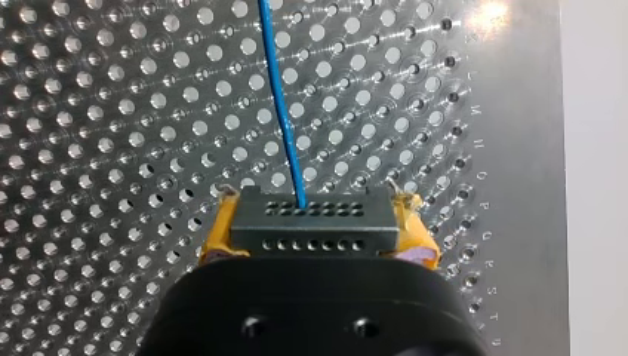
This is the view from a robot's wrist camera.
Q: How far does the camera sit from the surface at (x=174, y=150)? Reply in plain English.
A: The surface at (x=174, y=150) sits 278 mm from the camera.
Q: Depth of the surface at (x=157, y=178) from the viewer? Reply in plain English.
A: The distance from the camera to the surface at (x=157, y=178) is 284 mm.
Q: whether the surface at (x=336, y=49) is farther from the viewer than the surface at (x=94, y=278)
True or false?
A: False
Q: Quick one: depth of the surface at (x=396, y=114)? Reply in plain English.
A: Relative to the camera, the surface at (x=396, y=114) sits at a depth of 272 mm.
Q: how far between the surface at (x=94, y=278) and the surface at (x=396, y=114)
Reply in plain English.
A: As the crow flies, the surface at (x=94, y=278) to the surface at (x=396, y=114) is 230 mm.
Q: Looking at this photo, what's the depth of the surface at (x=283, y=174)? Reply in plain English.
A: Looking through the camera, the surface at (x=283, y=174) is about 284 mm away.
